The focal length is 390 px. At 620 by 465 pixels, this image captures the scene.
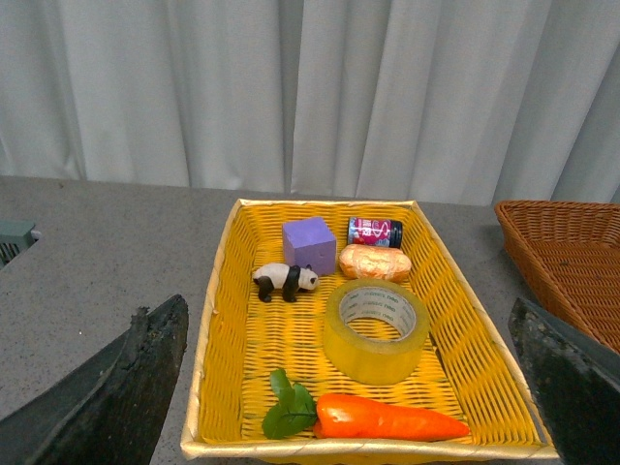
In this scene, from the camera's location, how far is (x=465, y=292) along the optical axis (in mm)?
427

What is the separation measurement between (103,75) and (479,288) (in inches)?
26.68

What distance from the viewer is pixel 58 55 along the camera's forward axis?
25.07 inches

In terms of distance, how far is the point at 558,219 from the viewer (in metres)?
0.623

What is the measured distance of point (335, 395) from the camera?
34.0cm

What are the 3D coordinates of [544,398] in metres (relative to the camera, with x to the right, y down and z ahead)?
(0.053, 0.036, 0.086)

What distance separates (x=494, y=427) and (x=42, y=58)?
0.822 meters

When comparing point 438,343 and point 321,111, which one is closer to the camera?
point 438,343

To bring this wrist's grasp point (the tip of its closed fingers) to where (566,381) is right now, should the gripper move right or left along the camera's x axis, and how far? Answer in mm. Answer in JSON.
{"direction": "right", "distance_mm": 43}

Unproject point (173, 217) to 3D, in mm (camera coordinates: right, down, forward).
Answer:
(-229, -36, 650)

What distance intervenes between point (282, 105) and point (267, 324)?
1.279 ft

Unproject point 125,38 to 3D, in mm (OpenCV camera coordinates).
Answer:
(-289, -314, 599)

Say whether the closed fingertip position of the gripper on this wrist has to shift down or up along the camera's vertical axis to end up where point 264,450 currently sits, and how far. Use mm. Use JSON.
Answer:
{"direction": "down", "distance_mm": 127}

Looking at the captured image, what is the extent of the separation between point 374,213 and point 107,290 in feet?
1.284

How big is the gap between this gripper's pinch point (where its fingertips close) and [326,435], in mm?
260

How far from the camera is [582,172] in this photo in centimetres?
72.3

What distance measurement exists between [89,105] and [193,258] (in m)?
0.352

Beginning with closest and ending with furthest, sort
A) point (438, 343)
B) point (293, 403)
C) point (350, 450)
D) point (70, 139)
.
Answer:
point (350, 450) < point (293, 403) < point (438, 343) < point (70, 139)

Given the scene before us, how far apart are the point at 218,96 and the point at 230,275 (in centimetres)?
35.6

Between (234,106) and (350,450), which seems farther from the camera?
(234,106)

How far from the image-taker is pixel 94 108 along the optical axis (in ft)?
2.189

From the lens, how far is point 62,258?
54.8 centimetres

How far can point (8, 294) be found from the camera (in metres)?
0.482

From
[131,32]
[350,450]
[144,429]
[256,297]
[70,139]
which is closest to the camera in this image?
[144,429]

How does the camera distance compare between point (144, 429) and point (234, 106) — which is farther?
point (234, 106)

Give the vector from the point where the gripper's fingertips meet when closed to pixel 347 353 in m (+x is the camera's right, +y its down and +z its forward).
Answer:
(0.026, 0.094, 0.278)

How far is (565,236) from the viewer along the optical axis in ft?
2.062
